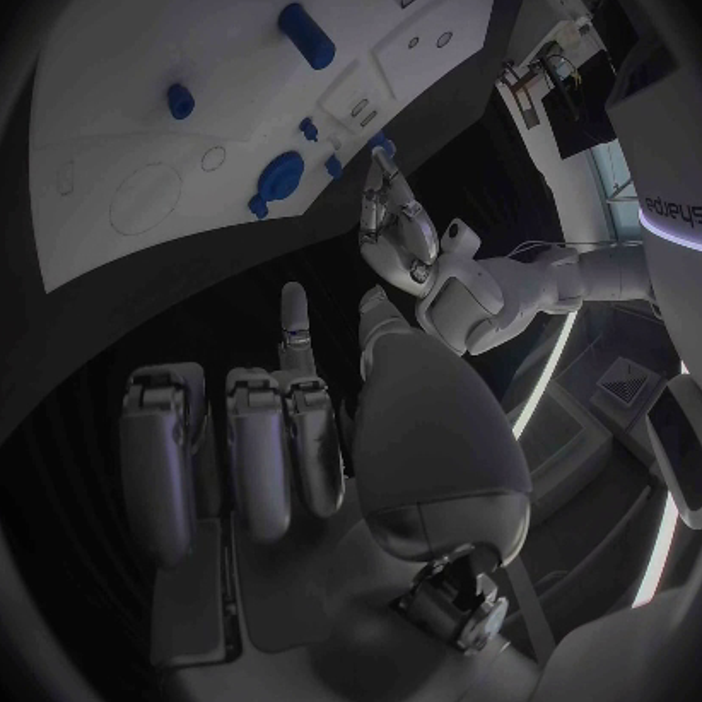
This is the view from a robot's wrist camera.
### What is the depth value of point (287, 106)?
Depth: 5.9 in.

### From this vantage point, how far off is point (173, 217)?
About 6.2 in from the camera.

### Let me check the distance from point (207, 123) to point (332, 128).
Around 6.6 in.

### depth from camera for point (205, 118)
Looks like 3.8 in.

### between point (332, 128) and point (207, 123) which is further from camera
Point (332, 128), it's more distant.

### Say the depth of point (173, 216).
It's 6.1 in away.

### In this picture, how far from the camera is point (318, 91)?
The depth is 6.1 in.

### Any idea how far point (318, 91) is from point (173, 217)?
6.4 in

